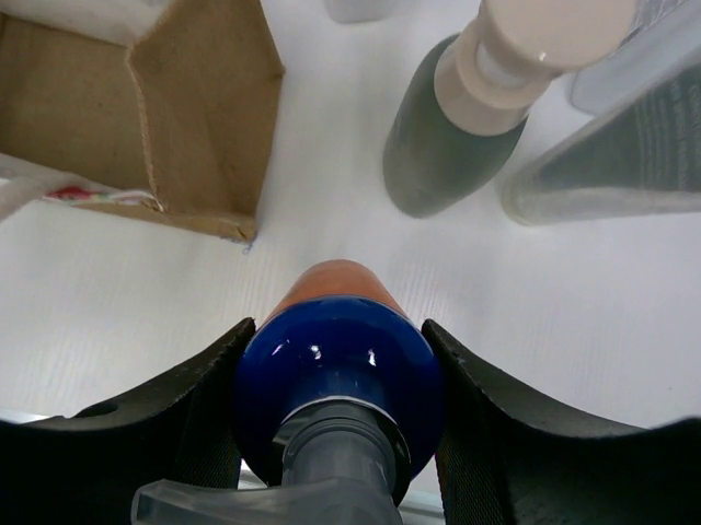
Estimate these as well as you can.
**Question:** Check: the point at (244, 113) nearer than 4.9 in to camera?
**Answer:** no

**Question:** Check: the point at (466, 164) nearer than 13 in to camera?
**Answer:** yes

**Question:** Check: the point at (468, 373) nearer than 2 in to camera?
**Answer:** no

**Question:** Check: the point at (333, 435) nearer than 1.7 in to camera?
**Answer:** no

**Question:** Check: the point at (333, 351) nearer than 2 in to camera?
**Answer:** no

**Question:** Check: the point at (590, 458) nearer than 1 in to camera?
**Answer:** no

